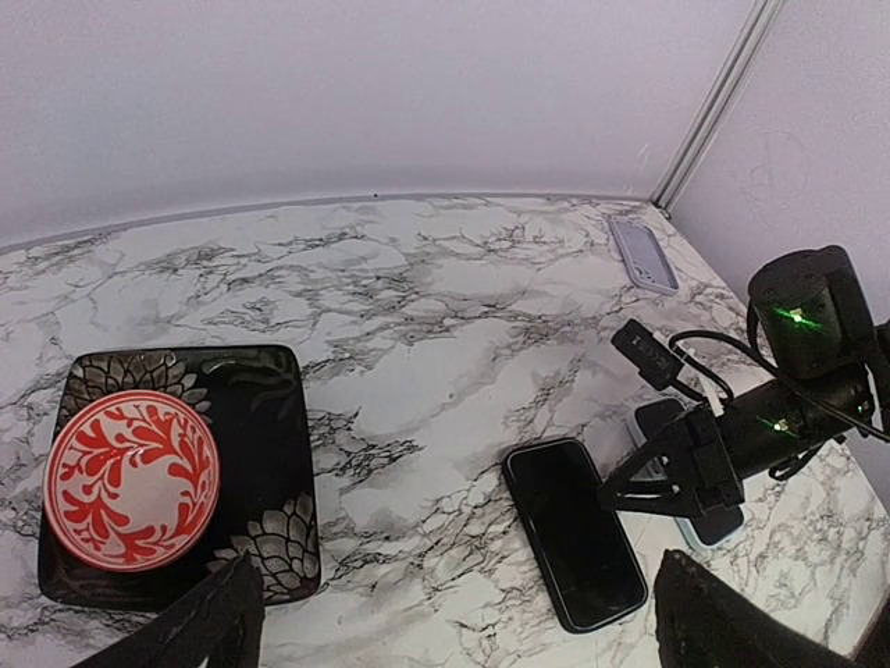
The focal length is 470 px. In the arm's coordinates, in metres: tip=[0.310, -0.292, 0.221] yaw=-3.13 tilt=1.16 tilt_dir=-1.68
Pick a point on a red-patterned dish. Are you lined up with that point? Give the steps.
Red-patterned dish: at (131, 479)
Where the gripper would land if lowered vertically: (370, 646)
Gap right in the picture ≈ -0.169 m
Gap up in the picture ≈ 0.077 m
Picture right, in the arm's axes = (cos(yaw), sin(yaw)) = (cos(-3.13), sin(-3.13)) = (-1.000, -0.012)
Picture up, in the arm's axes = (-sin(yaw), cos(yaw)) = (0.012, -1.000)
Move = gap right · picture right + gap up · picture up = -0.169 · (-1.000, -0.012) + 0.077 · (0.012, -1.000) = (0.170, -0.075) m
Target = tip + move = (0.310, -0.292) + (0.170, -0.075) = (0.480, -0.367) m
Distance to move = √(0.170² + (-0.075)²) = 0.186 m
Lined up (within 0.02 m)? 0.186 ≥ 0.02, so no
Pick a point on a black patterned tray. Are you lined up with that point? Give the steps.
Black patterned tray: at (245, 388)
Where the gripper would land if lowered vertically: (370, 646)
Gap right in the picture ≈ -0.110 m
Gap up in the picture ≈ 0.170 m
Picture right, in the arm's axes = (cos(yaw), sin(yaw)) = (cos(-3.13), sin(-3.13)) = (-1.000, -0.012)
Picture up, in the arm's axes = (-sin(yaw), cos(yaw)) = (0.012, -1.000)
Move = gap right · picture right + gap up · picture up = -0.110 · (-1.000, -0.012) + 0.170 · (0.012, -1.000) = (0.112, -0.169) m
Target = tip + move = (0.310, -0.292) + (0.112, -0.169) = (0.422, -0.461) m
Distance to move = √(0.112² + (-0.169)²) = 0.203 m
Lined up (within 0.02 m)? 0.203 ≥ 0.02, so no
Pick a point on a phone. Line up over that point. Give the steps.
Phone: at (581, 549)
Where the gripper would land if lowered vertically: (370, 646)
Gap right in the picture ≈ 0.149 m
Gap up in the picture ≈ 0.071 m
Picture right, in the arm's axes = (cos(yaw), sin(yaw)) = (cos(-3.13), sin(-3.13)) = (-1.000, -0.012)
Picture up, in the arm's axes = (-sin(yaw), cos(yaw)) = (0.012, -1.000)
Move = gap right · picture right + gap up · picture up = 0.149 · (-1.000, -0.012) + 0.071 · (0.012, -1.000) = (-0.148, -0.073) m
Target = tip + move = (0.310, -0.292) + (-0.148, -0.073) = (0.162, -0.365) m
Distance to move = √((-0.148)² + (-0.073)²) = 0.165 m
Lined up to begin with (within 0.02 m)? 0.165 ≥ 0.02, so no
